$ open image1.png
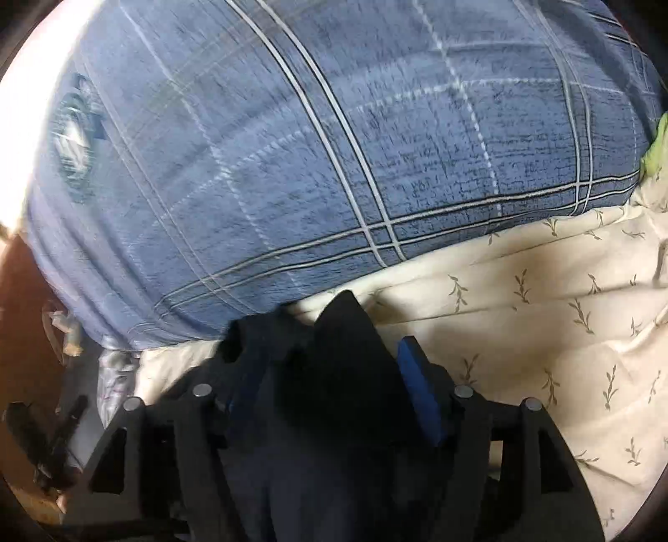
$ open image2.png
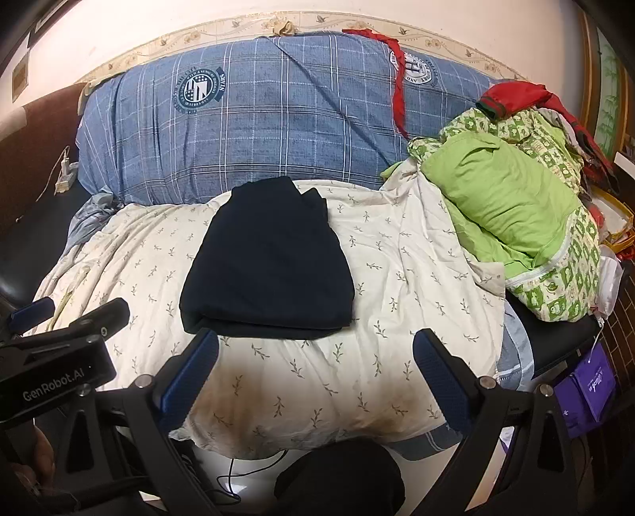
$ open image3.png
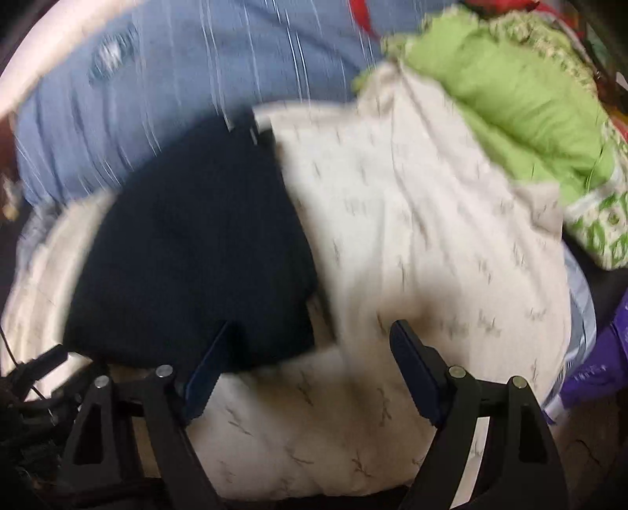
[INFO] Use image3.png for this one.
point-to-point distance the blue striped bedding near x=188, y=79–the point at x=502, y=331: 59.2 cm
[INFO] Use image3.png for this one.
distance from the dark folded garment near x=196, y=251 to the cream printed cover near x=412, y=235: 17.3 cm
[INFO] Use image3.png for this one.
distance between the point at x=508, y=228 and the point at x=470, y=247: 5.4 cm
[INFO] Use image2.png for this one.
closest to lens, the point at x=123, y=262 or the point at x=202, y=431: the point at x=202, y=431
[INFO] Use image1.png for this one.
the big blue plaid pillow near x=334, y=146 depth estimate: 13.7 cm
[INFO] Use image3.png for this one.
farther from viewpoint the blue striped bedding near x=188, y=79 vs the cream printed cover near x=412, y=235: the blue striped bedding
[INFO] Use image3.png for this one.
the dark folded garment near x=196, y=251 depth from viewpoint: 14.9 cm
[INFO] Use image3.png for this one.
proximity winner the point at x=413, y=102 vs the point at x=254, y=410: the point at x=254, y=410
